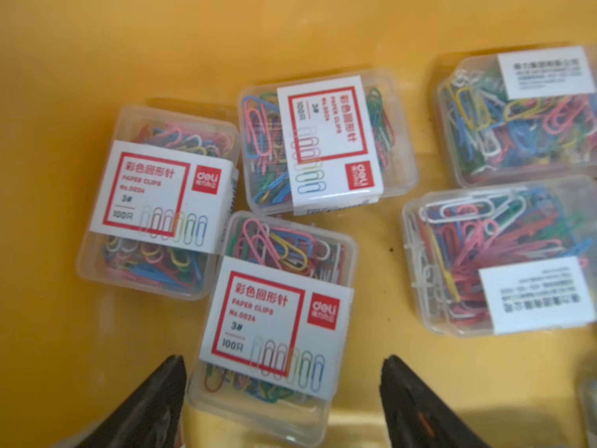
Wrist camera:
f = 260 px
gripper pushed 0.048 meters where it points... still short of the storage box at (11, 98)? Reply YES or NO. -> NO
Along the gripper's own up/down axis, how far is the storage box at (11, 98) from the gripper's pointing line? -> Up by 0.08 meters
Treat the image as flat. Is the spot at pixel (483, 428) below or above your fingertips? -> Below
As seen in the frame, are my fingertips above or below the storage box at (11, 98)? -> Below
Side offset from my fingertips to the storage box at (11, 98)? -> Left by 0.09 meters
